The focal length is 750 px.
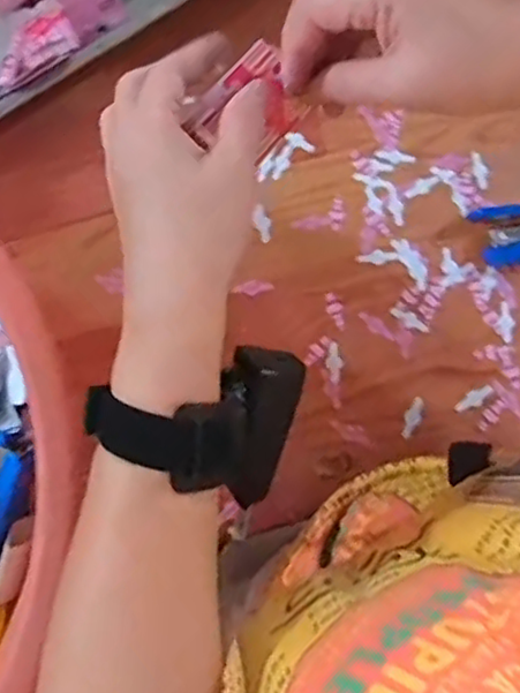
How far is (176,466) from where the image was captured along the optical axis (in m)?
0.318

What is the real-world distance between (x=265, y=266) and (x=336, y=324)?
7.1cm

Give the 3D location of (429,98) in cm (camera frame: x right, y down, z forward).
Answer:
(7.4, -11.0, 32.2)

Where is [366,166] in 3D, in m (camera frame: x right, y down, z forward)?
(0.086, -0.149, 0.604)

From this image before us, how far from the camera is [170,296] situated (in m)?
0.303

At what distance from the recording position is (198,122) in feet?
1.159

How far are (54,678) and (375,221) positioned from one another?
0.408 m

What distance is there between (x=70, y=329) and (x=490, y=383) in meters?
0.321

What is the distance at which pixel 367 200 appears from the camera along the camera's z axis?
1.974ft

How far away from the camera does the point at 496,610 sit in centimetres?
27.1

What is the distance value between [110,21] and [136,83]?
301 millimetres

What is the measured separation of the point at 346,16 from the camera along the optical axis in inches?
12.12

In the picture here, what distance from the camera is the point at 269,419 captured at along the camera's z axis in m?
0.360

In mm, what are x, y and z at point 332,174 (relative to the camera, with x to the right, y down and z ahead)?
(59, -142, 600)

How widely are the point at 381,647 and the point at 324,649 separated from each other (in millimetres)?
32

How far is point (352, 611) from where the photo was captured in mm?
315

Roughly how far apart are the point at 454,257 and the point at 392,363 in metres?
0.099

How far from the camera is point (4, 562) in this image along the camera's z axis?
0.488 metres
